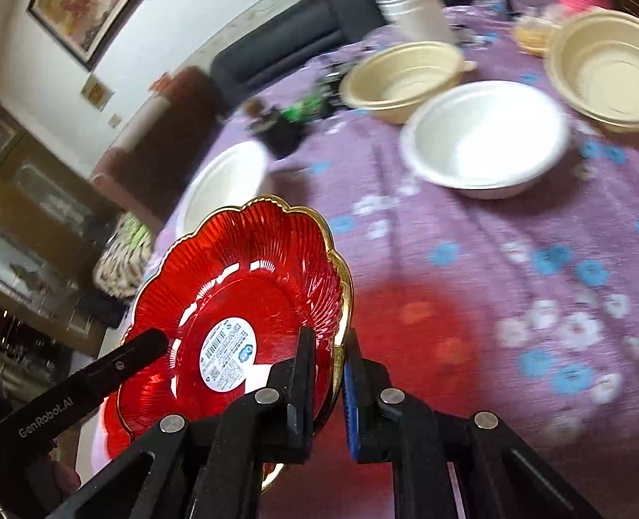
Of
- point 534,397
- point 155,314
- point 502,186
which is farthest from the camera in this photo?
point 155,314

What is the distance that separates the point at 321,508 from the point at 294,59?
1.59m

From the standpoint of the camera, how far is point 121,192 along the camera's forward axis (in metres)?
1.18

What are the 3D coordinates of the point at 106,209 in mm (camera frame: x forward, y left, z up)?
(2779, 2362, 551)

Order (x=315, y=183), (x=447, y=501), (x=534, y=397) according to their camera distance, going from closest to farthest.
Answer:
1. (x=447, y=501)
2. (x=534, y=397)
3. (x=315, y=183)

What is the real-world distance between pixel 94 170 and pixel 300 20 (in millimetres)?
2727

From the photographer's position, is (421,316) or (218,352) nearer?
(218,352)

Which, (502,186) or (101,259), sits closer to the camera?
(502,186)

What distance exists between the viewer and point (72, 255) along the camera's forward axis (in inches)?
93.86

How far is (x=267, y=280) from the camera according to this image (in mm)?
171

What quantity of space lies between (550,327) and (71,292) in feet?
11.24

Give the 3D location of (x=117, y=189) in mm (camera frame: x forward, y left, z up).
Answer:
(1158, 923, 319)

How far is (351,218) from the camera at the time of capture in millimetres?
282

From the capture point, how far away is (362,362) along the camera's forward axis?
94 mm

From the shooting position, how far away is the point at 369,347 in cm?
20.8

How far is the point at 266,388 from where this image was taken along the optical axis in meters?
0.08

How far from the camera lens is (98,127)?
6.712 ft

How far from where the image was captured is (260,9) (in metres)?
1.25

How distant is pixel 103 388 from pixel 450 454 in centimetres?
14.2

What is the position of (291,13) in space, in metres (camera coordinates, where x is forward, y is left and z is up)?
(1.138, 0.140, 1.205)

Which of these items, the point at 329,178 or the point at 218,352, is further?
the point at 329,178

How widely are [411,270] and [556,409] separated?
0.470 feet

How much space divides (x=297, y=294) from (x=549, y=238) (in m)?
0.17
